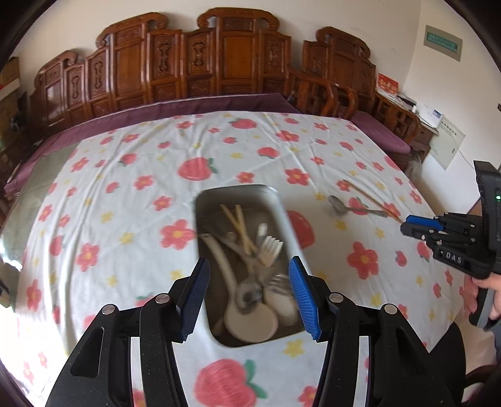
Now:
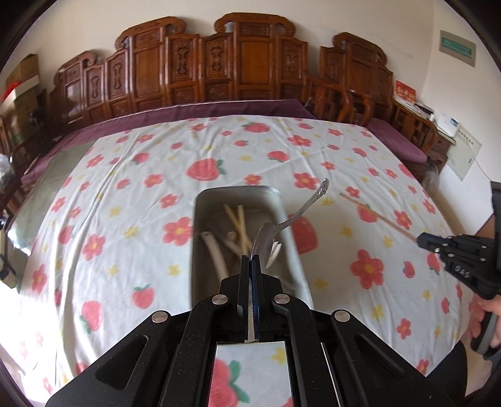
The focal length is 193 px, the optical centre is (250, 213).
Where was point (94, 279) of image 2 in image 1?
[92, 291]
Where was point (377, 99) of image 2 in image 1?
[360, 91]
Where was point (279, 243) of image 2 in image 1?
[280, 241]
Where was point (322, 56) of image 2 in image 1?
[306, 50]
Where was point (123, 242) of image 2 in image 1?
[119, 249]
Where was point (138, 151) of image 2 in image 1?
[125, 152]
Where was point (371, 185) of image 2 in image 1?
[360, 178]
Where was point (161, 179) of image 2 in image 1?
[152, 180]
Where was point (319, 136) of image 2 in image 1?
[306, 131]
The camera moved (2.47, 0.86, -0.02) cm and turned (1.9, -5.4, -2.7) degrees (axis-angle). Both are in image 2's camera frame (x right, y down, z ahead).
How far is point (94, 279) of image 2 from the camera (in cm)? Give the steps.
Match in image 1: (92, 291)
Lens distortion: too large to triangulate
Estimated depth ≈ 21.7 cm
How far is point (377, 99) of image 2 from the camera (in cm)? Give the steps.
Match in image 1: (360, 91)
Lens distortion: too large to triangulate
Estimated depth ≈ 108.4 cm
